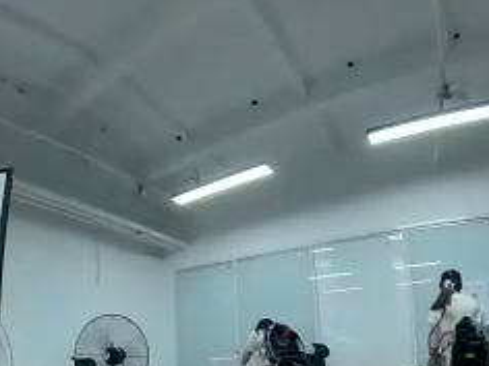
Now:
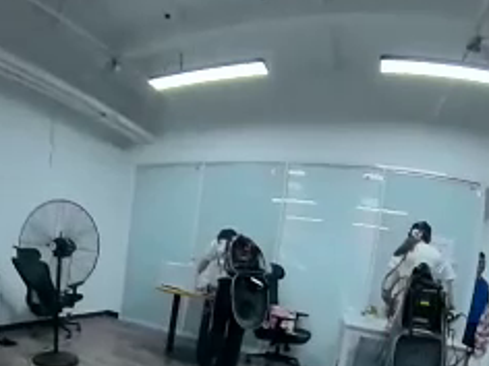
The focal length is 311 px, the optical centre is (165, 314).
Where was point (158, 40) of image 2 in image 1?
[175, 161]
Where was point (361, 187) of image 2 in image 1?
[385, 251]
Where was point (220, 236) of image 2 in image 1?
[258, 327]
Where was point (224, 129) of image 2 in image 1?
[247, 226]
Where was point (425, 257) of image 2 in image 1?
[464, 309]
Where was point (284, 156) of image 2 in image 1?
[307, 239]
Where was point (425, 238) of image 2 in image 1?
[458, 287]
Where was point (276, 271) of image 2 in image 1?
[319, 351]
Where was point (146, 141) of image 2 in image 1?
[180, 249]
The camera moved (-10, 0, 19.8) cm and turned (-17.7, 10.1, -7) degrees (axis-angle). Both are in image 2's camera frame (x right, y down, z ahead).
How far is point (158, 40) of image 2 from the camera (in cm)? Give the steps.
Match in image 1: (175, 161)
Lens distortion: too large to triangulate
Depth: about 282.8 cm
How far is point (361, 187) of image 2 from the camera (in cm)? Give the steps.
Match in image 1: (385, 251)
Lens distortion: too large to triangulate
Depth: about 298.3 cm
